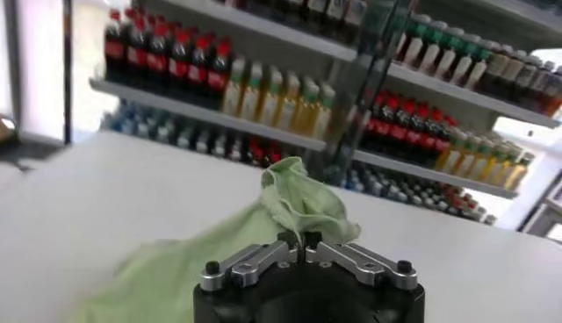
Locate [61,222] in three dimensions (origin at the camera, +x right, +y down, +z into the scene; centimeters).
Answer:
(-25.9, 6.6, 33.8)

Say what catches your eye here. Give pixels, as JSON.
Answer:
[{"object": "pinched cloth", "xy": [303, 201]}]

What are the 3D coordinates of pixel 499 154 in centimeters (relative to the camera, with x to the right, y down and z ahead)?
(97.8, -5.4, 128.8)

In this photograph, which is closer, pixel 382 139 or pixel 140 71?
pixel 140 71

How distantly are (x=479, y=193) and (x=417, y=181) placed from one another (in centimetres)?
68.2

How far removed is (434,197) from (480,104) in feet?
1.560

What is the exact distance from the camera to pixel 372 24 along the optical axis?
1.006 m

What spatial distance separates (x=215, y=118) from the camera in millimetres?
1091

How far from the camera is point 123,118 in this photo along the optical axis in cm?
117.9

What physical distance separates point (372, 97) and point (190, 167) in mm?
724

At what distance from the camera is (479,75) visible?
3.825 feet

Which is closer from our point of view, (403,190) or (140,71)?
(140,71)

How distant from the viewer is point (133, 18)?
3.362 feet

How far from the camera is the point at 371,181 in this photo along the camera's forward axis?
4.363 feet

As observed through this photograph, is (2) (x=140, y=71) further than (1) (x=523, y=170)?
No

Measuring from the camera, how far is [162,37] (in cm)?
100.5

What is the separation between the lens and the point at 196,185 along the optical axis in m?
0.490

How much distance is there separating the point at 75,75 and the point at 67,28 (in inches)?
28.96
